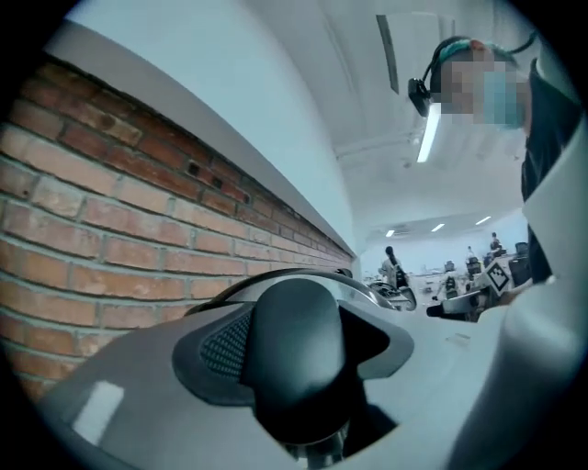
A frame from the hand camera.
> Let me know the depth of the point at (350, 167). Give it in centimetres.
Estimated at 252.0 cm.
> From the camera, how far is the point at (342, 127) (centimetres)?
175.4 cm from the camera.
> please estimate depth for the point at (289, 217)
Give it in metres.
It's 0.712 m away.
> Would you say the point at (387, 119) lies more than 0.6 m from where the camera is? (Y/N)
Y
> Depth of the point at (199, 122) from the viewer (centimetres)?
21.7 cm from the camera.
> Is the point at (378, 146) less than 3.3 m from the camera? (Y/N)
Y
